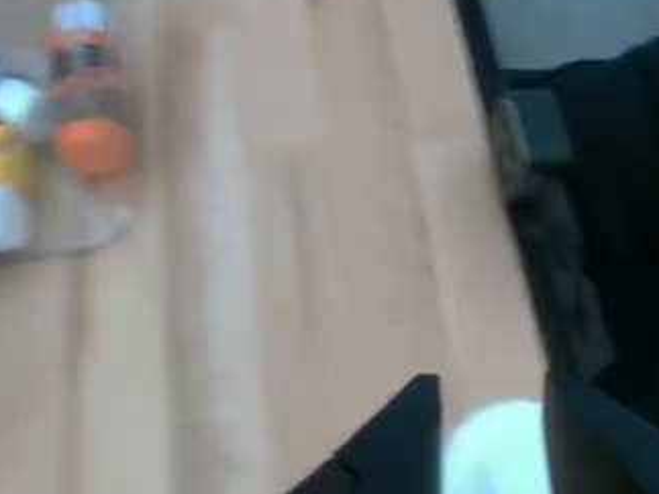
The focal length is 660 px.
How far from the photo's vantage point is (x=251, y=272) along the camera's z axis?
1.165 feet

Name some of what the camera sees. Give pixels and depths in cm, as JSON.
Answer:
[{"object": "black frame rail", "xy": [533, 213], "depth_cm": 33.0}]

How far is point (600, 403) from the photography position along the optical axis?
8.7 cm

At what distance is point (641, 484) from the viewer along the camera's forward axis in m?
0.063

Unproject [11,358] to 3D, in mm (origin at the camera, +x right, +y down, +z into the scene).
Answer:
(-154, 55, 345)

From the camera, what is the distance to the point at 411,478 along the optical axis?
0.224ft

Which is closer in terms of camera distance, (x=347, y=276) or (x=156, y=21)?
(x=347, y=276)

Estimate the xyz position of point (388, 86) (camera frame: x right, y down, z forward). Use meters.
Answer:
(0.037, -0.096, 0.401)

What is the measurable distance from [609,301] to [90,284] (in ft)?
1.460

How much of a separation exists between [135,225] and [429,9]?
0.738ft

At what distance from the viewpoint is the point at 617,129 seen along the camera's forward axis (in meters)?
0.598

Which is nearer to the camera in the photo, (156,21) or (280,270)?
(280,270)

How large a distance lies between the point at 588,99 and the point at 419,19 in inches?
10.73

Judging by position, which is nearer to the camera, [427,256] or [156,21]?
[427,256]

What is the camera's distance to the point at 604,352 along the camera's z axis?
0.320 m

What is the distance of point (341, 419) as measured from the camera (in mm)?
317

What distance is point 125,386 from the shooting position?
33.3cm

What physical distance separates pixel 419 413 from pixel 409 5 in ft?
1.271
